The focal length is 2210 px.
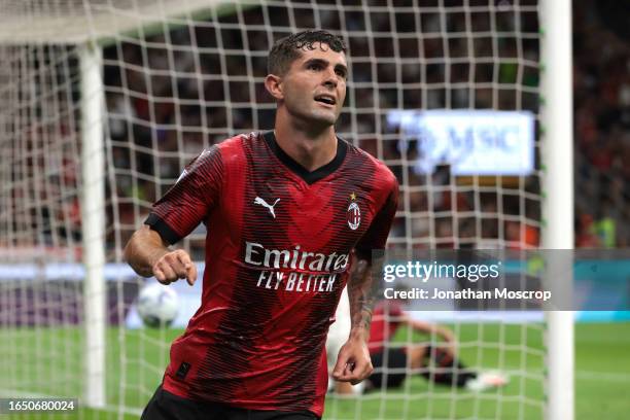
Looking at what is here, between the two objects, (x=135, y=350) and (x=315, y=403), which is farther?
(x=135, y=350)

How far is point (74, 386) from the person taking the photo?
17.5 metres

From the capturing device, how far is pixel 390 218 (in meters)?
7.72

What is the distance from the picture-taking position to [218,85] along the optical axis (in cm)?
3800

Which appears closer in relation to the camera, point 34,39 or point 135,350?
point 34,39

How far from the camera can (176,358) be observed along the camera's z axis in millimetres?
7148

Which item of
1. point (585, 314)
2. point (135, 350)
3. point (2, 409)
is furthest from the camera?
point (585, 314)

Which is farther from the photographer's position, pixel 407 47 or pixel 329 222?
pixel 407 47

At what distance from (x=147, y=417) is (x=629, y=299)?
2261 centimetres

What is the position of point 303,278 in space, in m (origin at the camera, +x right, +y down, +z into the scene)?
(-0.04, 0.22, 7.10)

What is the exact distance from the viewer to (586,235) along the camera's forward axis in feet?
123

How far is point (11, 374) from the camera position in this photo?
59.9ft

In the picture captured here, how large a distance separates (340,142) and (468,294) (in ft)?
14.7

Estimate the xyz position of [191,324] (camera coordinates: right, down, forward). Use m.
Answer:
(-0.40, 0.37, 7.21)

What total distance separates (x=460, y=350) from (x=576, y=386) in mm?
5047

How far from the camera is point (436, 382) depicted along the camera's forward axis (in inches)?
732

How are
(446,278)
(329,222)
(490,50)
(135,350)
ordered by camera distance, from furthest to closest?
(490,50) → (135,350) → (446,278) → (329,222)

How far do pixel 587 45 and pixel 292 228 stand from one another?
1519 inches

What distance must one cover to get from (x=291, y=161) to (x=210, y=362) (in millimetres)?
710

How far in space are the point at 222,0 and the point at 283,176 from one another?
7.91m

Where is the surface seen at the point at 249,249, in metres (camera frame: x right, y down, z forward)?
(-0.21, 0.13, 7.05)

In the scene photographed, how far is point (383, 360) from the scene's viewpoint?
54.7 ft

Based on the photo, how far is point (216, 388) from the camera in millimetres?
6988
